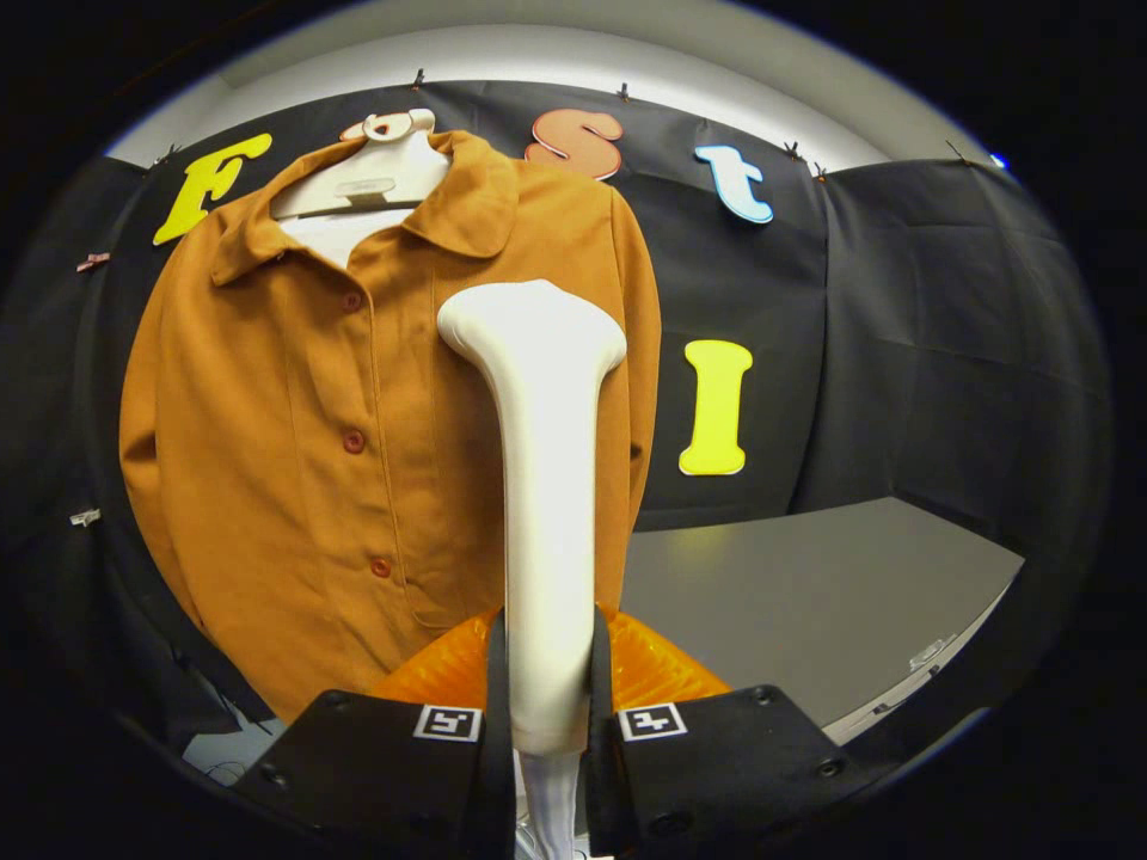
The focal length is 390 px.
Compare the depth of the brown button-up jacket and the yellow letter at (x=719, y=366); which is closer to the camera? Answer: Should be the brown button-up jacket.
